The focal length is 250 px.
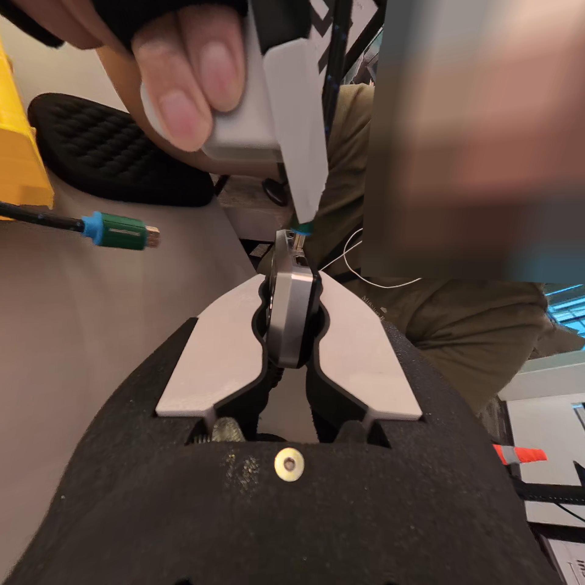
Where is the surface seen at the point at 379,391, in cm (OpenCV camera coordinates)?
(2.4, 2.7, 6.8)

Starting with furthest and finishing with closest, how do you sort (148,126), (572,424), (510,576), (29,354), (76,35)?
(572,424) > (148,126) > (29,354) > (76,35) > (510,576)

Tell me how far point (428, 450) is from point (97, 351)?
0.240 meters

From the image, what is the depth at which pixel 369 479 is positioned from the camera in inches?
1.87

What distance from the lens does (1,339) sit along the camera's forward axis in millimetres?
168

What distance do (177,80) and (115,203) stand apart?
252mm

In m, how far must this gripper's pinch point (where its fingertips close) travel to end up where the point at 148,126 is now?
0.269

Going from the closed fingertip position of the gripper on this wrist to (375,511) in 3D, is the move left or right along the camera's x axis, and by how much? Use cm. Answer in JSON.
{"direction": "right", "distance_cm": 1.6}

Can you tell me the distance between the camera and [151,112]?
0.267ft

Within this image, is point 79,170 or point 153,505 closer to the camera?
point 153,505

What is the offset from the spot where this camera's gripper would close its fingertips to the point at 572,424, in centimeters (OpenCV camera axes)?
(327.3, 155.4, 272.8)

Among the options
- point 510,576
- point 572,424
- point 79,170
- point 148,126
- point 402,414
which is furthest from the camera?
point 572,424

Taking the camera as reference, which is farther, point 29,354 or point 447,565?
point 29,354

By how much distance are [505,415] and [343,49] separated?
15.962 feet

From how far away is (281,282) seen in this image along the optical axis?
88mm

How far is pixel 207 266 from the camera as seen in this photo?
1.027 ft

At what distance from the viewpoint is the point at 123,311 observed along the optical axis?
0.226 meters

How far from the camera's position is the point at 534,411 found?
10.696 ft

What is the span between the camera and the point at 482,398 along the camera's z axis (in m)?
0.284

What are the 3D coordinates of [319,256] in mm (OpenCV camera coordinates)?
(46, -60, 412)

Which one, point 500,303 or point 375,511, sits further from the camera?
point 500,303

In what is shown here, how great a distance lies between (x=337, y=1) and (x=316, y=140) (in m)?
0.044

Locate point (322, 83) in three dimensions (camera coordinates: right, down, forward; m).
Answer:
(0.069, -0.483, 0.566)

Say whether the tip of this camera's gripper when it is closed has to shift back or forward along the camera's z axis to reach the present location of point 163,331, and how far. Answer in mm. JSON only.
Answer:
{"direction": "forward", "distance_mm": 99}

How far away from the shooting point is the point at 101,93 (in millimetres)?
315

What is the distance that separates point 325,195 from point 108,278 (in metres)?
0.300

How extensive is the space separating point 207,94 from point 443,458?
11.7 cm
